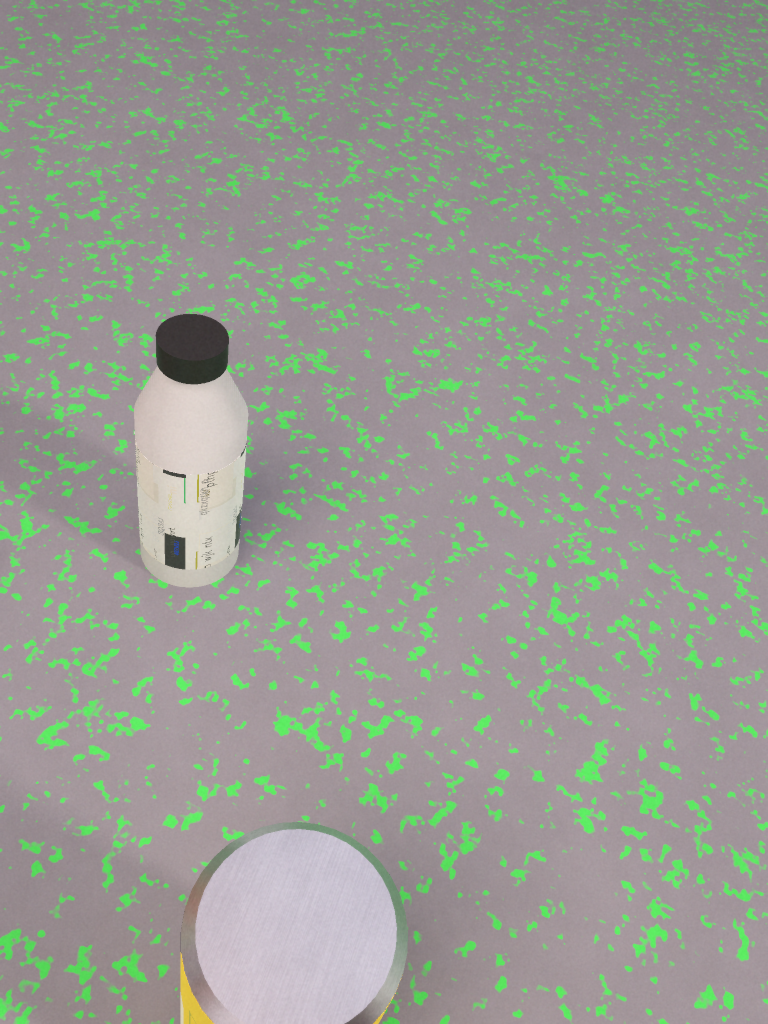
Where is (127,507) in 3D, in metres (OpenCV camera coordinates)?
(-0.137, -0.002, 0.533)

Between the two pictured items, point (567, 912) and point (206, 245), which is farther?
point (206, 245)

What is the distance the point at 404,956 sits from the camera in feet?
0.95

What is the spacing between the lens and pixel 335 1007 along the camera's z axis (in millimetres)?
275

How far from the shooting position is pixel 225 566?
508 mm

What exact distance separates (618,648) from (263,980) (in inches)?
11.70

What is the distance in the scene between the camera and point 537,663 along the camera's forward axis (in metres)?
0.51

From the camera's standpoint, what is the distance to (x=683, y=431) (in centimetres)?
64.4

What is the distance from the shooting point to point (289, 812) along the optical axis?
17.19 inches

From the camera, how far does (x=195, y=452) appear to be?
43.2 centimetres

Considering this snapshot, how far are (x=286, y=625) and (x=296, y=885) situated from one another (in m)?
0.21

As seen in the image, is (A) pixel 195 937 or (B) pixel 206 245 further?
(B) pixel 206 245

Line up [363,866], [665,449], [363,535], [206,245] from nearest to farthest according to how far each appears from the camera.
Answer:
[363,866], [363,535], [665,449], [206,245]

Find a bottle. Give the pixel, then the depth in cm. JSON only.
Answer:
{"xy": [190, 455], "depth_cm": 43.3}

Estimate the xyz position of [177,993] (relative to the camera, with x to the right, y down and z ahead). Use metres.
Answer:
(-0.079, 0.185, 0.383)

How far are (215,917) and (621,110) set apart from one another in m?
0.85

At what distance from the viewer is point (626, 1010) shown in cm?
40.4

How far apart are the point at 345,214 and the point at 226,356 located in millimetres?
365
